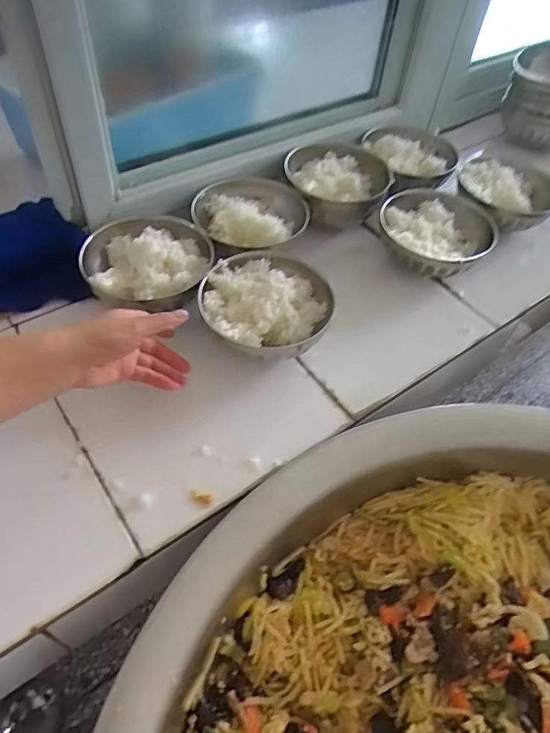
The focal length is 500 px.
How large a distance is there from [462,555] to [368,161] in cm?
58.1

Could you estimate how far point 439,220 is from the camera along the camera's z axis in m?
0.699

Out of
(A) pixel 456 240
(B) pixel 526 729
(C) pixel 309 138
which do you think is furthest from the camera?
(C) pixel 309 138

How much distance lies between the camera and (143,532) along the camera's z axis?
453mm

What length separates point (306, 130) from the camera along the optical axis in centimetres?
76.1

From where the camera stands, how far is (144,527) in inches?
17.96

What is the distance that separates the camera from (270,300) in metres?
0.565

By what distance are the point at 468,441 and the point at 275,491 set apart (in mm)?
227

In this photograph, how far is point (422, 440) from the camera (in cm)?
54.9

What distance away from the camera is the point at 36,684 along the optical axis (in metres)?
1.074

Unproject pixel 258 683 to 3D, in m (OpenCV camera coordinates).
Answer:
(-0.016, 0.296, 0.467)

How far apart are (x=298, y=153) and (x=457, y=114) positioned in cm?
42.0

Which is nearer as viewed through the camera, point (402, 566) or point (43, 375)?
point (43, 375)

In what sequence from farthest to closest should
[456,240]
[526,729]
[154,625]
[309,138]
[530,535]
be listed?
[309,138]
[456,240]
[530,535]
[526,729]
[154,625]

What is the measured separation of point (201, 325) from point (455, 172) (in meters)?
0.486

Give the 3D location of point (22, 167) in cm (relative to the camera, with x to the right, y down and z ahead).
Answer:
(-45.9, -36.1, 90.7)

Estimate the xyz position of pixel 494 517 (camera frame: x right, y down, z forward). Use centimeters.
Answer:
(23.4, 16.2, 53.5)

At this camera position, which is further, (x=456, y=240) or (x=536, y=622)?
(x=456, y=240)

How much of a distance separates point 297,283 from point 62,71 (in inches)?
13.38

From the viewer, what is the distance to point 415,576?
0.515m

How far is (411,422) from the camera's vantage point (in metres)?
0.548

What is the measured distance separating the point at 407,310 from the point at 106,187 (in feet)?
1.995

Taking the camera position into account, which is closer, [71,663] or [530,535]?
[530,535]
